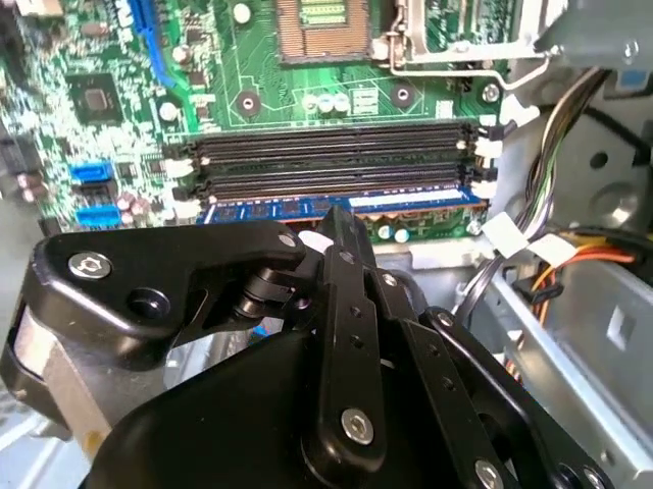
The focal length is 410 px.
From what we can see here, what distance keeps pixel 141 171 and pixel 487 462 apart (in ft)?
0.66

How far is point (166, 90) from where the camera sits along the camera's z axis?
0.19 metres

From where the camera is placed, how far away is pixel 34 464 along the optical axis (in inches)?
5.43

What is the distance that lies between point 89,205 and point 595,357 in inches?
11.08

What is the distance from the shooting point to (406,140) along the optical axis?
20.2 centimetres

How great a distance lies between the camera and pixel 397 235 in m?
0.22

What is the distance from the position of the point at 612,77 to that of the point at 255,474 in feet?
0.81

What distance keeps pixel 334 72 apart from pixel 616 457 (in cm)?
19.0

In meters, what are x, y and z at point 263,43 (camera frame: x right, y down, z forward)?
(-0.028, -0.092, 0.184)

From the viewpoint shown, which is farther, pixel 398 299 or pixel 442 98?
pixel 442 98

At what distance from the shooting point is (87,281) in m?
0.07

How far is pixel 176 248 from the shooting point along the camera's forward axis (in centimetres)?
8.5

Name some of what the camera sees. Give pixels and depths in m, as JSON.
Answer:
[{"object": "thin blue-edged ram stick", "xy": [296, 209], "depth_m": 0.191}]

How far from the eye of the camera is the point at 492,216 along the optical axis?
237mm

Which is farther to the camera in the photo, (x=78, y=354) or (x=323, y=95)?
(x=323, y=95)

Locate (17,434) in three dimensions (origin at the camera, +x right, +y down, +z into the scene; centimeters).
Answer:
(-11.5, 7.2, 15.0)

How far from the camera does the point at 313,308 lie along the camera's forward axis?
4.16 inches

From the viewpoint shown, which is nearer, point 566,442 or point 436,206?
point 566,442
